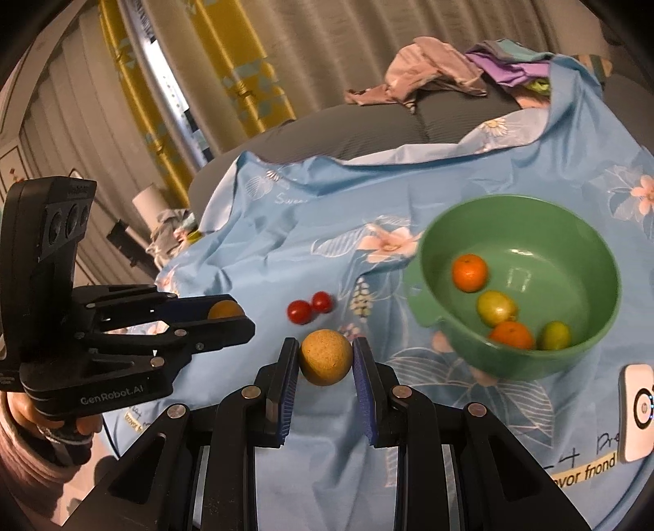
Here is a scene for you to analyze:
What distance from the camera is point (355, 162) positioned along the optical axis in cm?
54.5

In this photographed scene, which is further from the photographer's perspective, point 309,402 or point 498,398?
point 309,402

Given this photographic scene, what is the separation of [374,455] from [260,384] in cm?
14.0

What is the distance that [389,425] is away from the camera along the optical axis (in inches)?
2.66

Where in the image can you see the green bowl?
[593, 245]

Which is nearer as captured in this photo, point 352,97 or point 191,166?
point 352,97

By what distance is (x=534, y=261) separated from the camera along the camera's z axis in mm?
219

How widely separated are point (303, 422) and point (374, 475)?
0.241 ft

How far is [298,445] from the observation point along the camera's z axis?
174 millimetres

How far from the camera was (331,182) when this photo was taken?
579 mm

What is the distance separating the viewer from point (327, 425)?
0.564ft

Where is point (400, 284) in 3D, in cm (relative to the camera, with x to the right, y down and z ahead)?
(8.9, 0.5, 29.0)

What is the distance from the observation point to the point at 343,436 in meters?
0.162

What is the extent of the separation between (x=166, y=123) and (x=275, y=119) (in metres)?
0.532

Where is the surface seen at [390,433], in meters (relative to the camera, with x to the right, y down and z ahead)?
(0.020, 0.047, 0.065)

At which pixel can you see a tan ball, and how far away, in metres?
(326, 362), 0.104 metres

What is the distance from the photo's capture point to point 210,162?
2.432ft

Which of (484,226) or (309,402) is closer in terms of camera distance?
(309,402)

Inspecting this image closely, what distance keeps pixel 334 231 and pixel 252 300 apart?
0.598ft
